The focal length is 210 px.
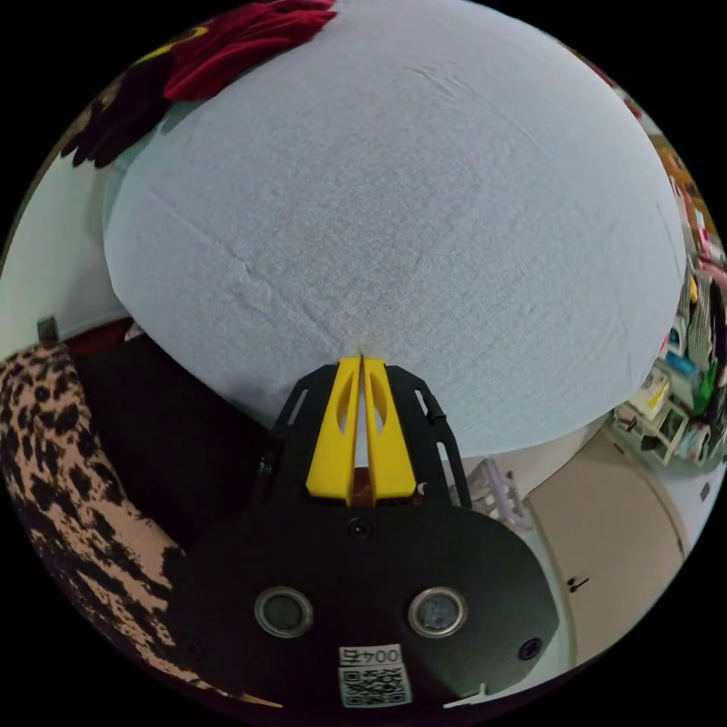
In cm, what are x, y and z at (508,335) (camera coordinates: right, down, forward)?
(17.2, -4.3, 20.8)

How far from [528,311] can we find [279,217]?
29.7 cm

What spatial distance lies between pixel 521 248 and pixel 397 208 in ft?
0.469

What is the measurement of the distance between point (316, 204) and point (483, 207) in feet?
0.566

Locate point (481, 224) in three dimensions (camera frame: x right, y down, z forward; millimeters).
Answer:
(123, -151, 164)

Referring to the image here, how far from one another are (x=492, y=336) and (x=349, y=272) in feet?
0.570

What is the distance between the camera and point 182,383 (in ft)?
0.837

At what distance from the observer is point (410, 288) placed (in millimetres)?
200

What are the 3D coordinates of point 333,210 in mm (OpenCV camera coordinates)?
(-28, -160, 172)

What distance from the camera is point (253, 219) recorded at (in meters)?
0.177

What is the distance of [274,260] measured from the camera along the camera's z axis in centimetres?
19.7

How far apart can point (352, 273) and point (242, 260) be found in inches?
5.09

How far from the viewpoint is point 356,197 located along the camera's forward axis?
0.165 metres

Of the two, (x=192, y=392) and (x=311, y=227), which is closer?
(x=311, y=227)

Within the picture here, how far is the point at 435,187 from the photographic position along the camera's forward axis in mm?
153

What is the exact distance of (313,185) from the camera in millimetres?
160

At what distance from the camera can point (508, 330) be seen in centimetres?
20.6

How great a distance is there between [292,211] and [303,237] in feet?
0.105

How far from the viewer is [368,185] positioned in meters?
0.158
